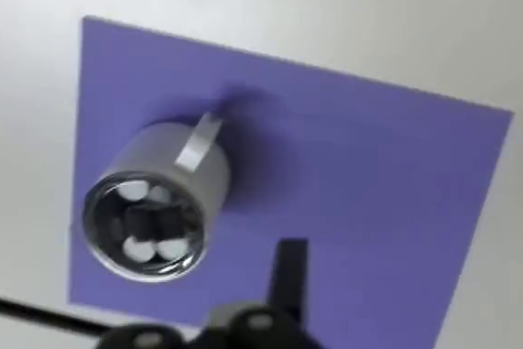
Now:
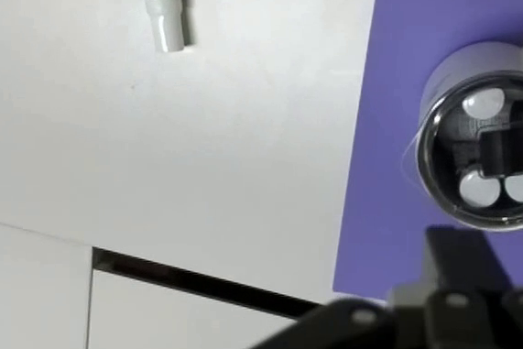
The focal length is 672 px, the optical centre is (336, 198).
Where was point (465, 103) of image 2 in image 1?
[119, 188]
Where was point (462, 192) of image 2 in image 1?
[125, 251]
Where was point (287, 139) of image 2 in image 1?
[16, 183]
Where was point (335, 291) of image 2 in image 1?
[73, 302]
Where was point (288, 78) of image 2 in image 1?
[12, 135]
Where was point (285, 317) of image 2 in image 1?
[29, 320]
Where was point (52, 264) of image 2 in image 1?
out of view
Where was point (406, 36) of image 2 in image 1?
[107, 110]
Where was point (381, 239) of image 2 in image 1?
hidden
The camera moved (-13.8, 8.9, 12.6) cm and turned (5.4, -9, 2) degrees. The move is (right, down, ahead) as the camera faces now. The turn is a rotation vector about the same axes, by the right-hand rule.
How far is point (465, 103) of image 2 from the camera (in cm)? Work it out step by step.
In image 1: (119, 188)
Lens distortion: small
With the camera's turn undone = (119, 188) rotated by (-5.4, 9, -2) degrees = (231, 256)
Parallax in x = 231 - 465 = -234 px
Pixels from centre = 231 - 336 = -105 px
Depth = (focal length * move right - pixels from centre * move ahead) / parallax = (672 * (-13.8) - (-105) * 12.6) / (-234) = (-9273.6 - (-1323)) / (-234) = -7950.6 / (-234) = 34.0 cm
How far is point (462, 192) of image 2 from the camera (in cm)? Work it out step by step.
In image 1: (125, 251)
Lens distortion: small
With the camera's turn undone = (125, 251) rotated by (-5.4, 9, -2) degrees = (238, 318)
Parallax in x = 238 - 462 = -224 px
Pixels from centre = 238 - 336 = -98 px
Depth = (focal length * move right - pixels from centre * move ahead) / parallax = (672 * (-13.8) - (-98) * 12.6) / (-224) = (-9273.6 - (-1234.8)) / (-224) = -8038.8 / (-224) = 35.9 cm
